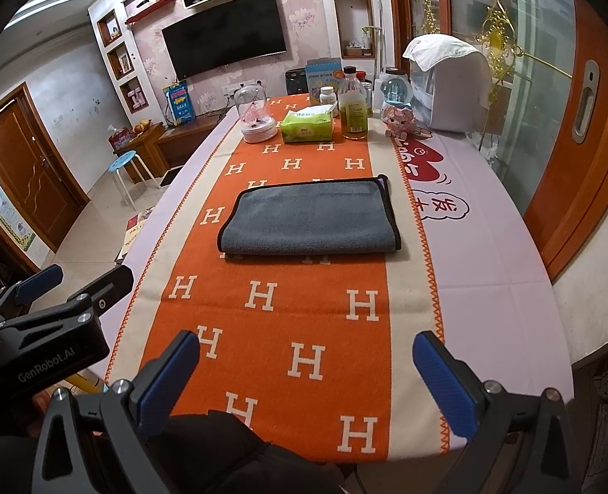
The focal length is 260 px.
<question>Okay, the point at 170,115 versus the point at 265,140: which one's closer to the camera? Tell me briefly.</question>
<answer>Going with the point at 265,140.</answer>
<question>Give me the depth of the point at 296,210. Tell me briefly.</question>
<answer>Maybe 18.3 inches.</answer>
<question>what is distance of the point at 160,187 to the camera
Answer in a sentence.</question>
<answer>It's about 85.4 inches away.</answer>
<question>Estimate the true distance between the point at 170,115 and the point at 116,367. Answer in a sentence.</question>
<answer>That's roughly 108.1 inches.</answer>
